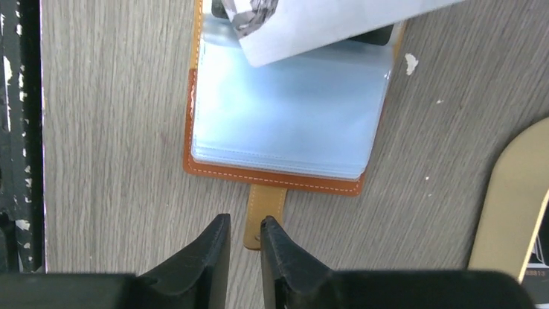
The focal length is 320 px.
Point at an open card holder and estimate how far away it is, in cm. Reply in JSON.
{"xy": [280, 112], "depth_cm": 16.4}
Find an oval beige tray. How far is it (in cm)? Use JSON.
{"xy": [511, 193], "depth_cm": 16.3}
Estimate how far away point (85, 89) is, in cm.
17.4
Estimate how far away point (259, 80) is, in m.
0.158
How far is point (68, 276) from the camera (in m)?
0.034
